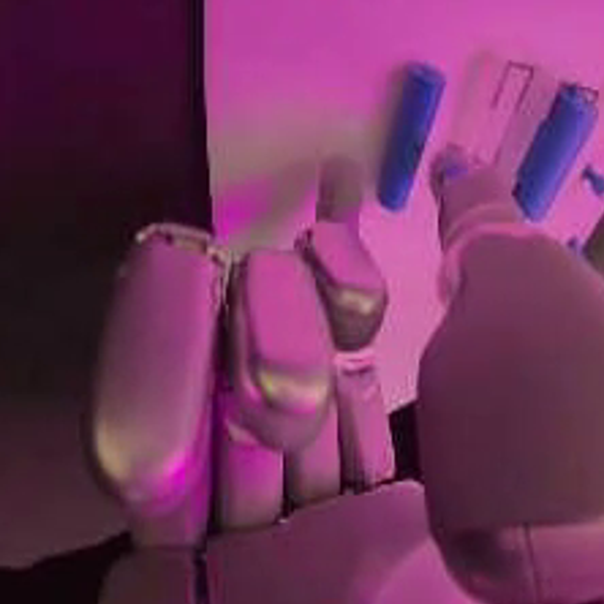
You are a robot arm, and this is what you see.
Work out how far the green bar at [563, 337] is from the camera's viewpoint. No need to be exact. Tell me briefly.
No green bar in view, so I can't say.
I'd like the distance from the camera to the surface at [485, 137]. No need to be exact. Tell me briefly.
The camera is separated from the surface at [485, 137] by 15cm.
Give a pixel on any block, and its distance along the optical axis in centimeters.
[556, 151], 14cm
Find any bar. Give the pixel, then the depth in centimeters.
[412, 131], 13cm
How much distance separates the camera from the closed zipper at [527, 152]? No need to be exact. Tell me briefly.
No closed zipper in view, so I can't say.
